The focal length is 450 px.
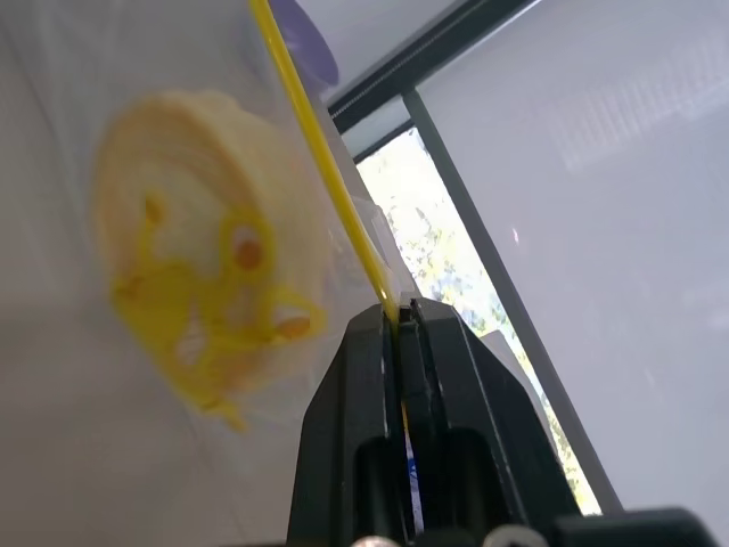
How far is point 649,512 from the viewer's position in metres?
0.048

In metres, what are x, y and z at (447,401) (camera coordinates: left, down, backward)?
(-0.012, 0.018, -0.064)

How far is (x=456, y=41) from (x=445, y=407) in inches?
30.47

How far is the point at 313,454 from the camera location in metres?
0.064

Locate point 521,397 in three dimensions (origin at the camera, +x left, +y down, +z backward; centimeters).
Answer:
(-2.4, 1.8, -6.7)

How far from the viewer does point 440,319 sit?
8.1 centimetres

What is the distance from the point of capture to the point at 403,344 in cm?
8.1

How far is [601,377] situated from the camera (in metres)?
0.682

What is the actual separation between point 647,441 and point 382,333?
0.756 metres

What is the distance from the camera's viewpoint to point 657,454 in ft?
2.149

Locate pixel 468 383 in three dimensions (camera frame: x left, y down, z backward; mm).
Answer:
(-16, 16, -67)

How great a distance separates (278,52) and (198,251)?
6.5 cm

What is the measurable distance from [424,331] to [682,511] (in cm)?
4.2

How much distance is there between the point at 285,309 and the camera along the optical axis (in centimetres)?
12.5

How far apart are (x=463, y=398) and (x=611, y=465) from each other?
774mm

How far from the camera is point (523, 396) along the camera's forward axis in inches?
2.64

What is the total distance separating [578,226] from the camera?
2.220 ft
